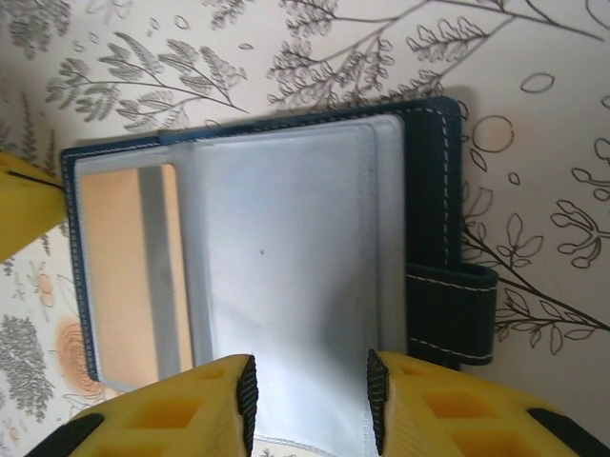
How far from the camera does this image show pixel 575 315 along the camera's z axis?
0.282ft

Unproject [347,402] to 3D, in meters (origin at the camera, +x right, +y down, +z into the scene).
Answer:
(0.011, 0.049, 0.104)

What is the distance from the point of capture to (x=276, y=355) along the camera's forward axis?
11.3 centimetres

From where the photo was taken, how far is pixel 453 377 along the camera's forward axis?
0.242 ft

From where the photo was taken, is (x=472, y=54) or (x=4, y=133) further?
(x=4, y=133)

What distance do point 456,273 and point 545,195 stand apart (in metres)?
0.028

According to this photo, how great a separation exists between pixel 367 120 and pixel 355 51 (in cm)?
2.4

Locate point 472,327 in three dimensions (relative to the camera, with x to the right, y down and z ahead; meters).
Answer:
(0.038, 0.023, 0.085)

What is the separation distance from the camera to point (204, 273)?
125mm

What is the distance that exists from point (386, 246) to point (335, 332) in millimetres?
29

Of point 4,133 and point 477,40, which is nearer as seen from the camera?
point 477,40

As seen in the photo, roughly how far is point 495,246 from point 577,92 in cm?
3.8

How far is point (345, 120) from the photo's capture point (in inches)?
4.04

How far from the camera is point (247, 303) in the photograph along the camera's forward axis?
116 millimetres

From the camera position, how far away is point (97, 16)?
0.477 ft

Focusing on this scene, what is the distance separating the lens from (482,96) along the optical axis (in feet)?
0.291
